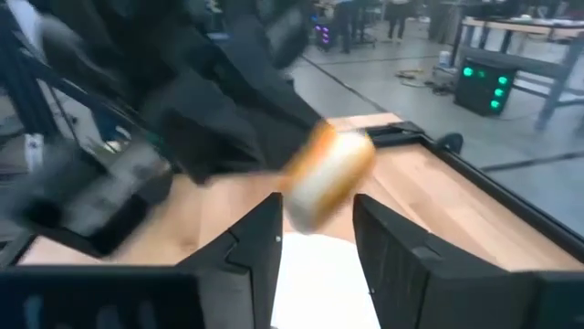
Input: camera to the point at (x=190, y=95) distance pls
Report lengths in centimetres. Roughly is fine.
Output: Approx. 12 centimetres
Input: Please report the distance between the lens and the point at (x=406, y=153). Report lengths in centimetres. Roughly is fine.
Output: Approx. 64 centimetres
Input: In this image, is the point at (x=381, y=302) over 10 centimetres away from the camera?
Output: No
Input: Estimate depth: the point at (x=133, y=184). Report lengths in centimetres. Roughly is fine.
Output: Approx. 14 centimetres
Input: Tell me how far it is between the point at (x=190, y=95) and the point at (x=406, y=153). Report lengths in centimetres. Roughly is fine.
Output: Approx. 59 centimetres
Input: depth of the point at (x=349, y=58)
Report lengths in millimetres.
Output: Approx. 4637 millimetres
